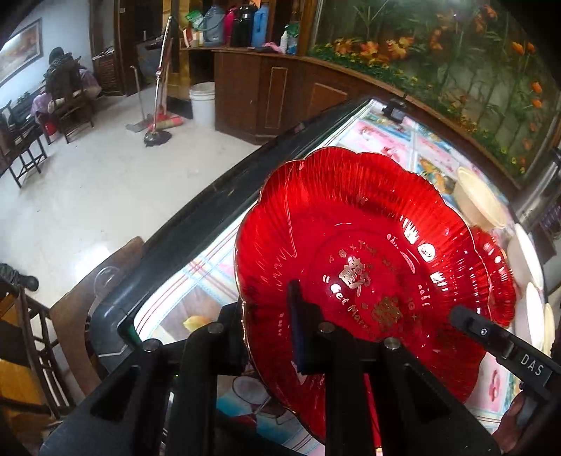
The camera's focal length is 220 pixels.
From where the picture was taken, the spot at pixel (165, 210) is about 1131 millimetres away.
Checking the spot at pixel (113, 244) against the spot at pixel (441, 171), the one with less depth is the spot at pixel (441, 171).
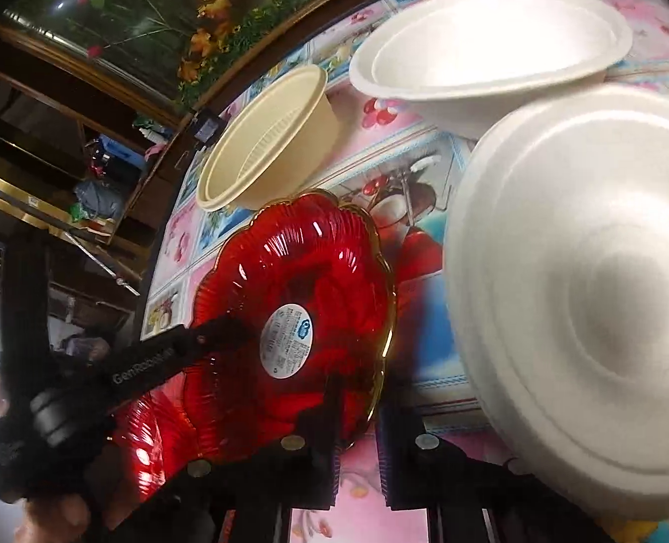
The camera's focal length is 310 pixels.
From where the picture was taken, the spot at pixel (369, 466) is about 111 millimetres away.
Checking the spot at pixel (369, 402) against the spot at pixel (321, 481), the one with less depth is the spot at pixel (321, 481).
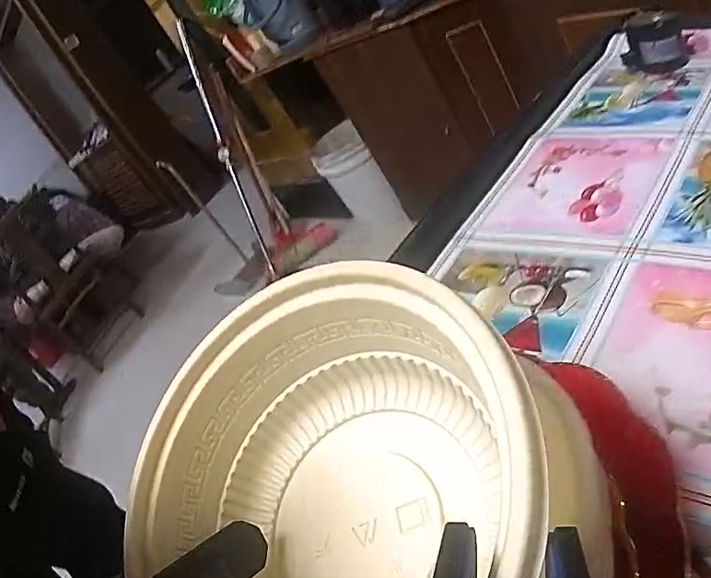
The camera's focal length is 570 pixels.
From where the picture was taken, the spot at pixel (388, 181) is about 1946 millimetres away.
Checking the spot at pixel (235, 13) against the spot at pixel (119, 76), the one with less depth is the spot at pixel (235, 13).
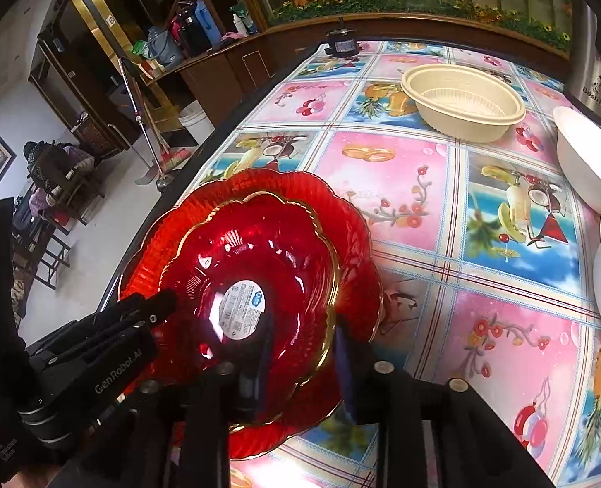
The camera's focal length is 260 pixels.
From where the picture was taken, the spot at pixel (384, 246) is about 180 millimetres away.
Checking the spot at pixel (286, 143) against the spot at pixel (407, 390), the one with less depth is the spot at pixel (407, 390).
